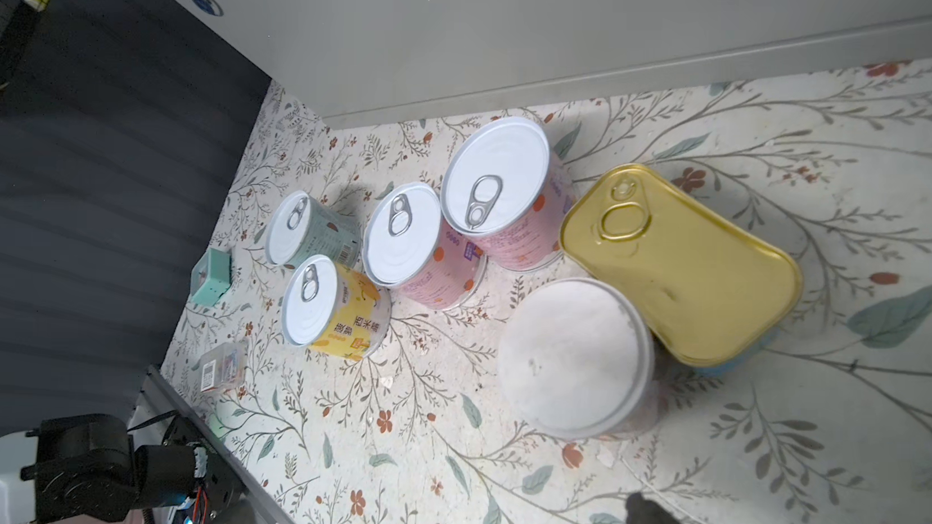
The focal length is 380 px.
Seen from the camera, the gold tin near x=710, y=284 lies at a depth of 160mm.
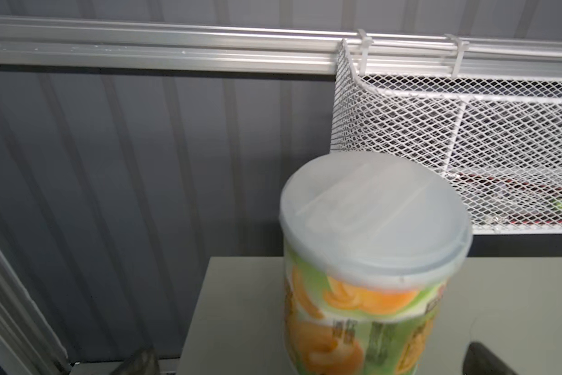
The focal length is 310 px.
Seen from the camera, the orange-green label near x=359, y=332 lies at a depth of 114mm.
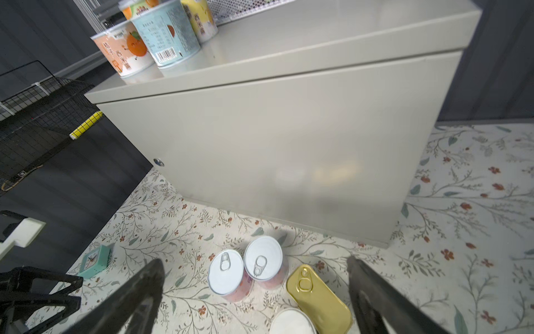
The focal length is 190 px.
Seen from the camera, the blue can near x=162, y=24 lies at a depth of 248mm.
